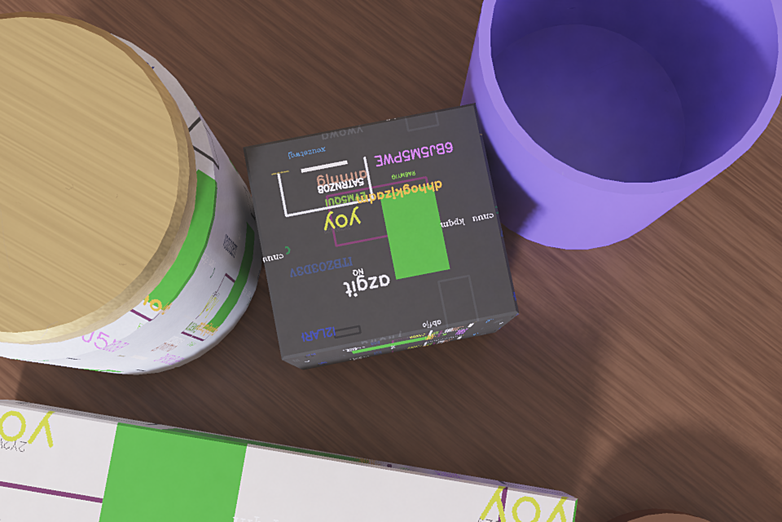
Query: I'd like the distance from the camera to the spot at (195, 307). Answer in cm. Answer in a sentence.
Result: Along the camera's viewing axis, the spot at (195, 307) is 33.0 cm out.
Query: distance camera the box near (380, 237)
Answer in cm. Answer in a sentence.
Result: The scene depth at the box near (380, 237) is 33.6 cm.
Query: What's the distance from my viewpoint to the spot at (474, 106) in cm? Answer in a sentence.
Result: The estimated depth of the spot at (474, 106) from the camera is 34.1 cm.
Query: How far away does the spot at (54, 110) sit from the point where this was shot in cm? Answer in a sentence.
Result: Relative to the camera, the spot at (54, 110) sits at a depth of 28.3 cm.
